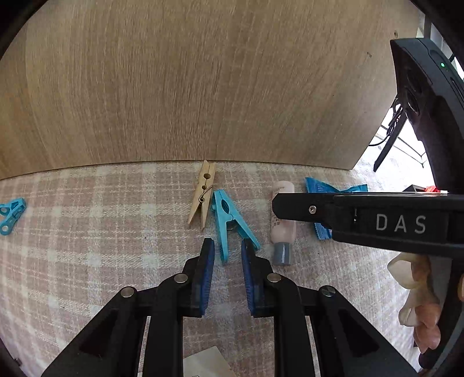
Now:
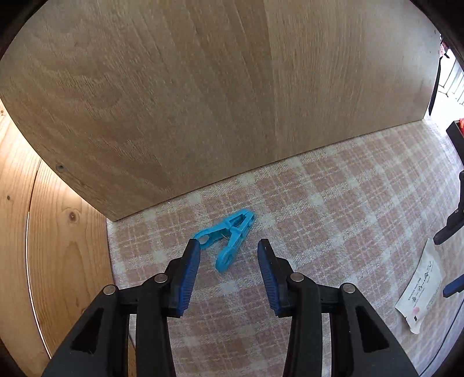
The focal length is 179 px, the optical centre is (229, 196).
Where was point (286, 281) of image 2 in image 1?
on the gripper
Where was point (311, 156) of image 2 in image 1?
[91, 172]
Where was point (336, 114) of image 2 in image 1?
[109, 131]
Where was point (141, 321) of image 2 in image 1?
on the gripper
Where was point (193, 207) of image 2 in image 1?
[22, 186]
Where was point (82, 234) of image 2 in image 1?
out of view
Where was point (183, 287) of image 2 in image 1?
on the gripper
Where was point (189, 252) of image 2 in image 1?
on the gripper
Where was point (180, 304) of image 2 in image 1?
on the gripper
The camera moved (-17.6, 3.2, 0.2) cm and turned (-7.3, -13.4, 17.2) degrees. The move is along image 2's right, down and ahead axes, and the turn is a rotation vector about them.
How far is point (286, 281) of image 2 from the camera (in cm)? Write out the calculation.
In image 1: it moves with the camera, so can't triangulate
Depth by eye ≈ 7.5 cm
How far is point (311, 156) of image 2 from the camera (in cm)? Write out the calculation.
In image 1: (91, 172)
Lens distortion: too large to triangulate
Depth by eye ≈ 15.2 cm
